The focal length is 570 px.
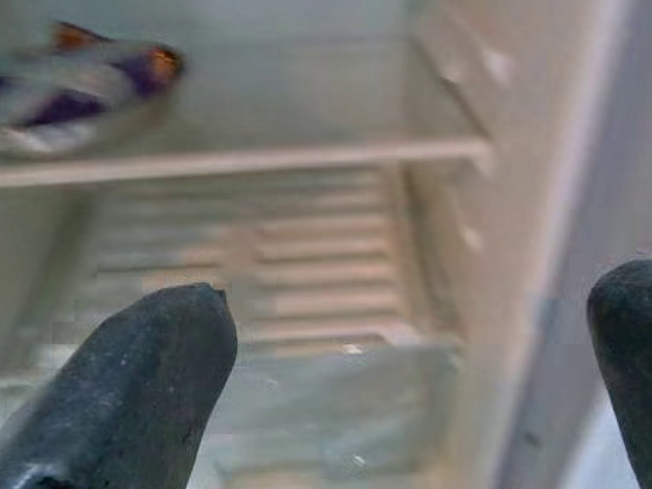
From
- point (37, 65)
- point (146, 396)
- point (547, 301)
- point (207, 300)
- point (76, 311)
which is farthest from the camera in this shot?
point (76, 311)

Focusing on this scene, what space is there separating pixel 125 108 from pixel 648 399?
355mm

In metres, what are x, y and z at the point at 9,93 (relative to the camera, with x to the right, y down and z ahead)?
(-0.198, -0.094, 0.368)

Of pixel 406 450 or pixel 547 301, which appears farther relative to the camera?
pixel 406 450

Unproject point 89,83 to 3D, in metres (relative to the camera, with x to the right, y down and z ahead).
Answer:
(-0.154, -0.104, 0.380)

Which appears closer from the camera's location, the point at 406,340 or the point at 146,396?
the point at 146,396

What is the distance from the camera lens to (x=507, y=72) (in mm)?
346

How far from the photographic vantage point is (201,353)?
0.284ft

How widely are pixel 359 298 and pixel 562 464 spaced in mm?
203

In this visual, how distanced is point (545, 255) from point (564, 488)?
0.480 ft

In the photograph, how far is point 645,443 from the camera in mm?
79

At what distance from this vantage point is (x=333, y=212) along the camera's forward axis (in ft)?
1.841

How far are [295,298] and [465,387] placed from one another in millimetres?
161

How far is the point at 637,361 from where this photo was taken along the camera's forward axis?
8.2 cm

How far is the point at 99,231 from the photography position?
56.3cm

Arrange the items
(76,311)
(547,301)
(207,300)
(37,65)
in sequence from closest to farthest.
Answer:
(207,300) → (547,301) → (37,65) → (76,311)

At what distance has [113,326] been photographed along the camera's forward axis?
0.076 meters

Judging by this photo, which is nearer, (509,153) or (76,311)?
(509,153)

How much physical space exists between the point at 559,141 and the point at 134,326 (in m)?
0.265

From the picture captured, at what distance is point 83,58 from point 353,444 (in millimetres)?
395

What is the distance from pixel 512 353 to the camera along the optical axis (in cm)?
36.5

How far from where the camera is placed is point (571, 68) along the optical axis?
27.2 centimetres

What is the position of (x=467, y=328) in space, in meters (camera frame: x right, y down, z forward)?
(0.113, 0.067, 0.441)
